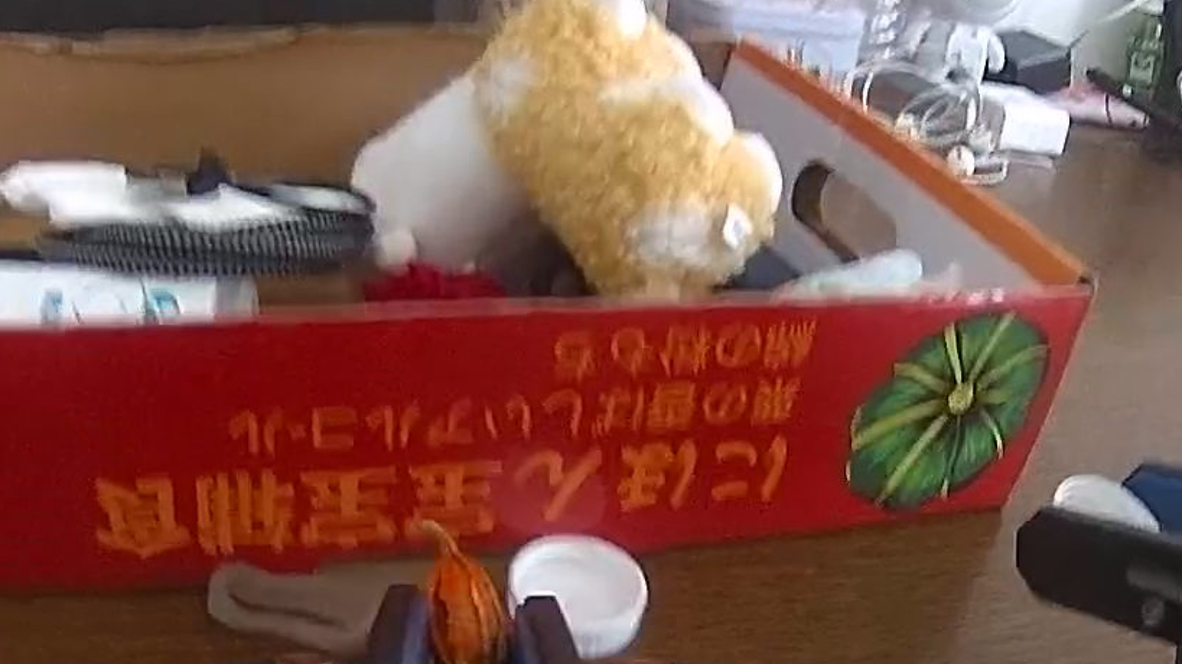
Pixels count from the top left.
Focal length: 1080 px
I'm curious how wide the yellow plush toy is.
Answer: roughly 5.5 centimetres
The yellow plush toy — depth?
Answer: roughly 25.8 centimetres
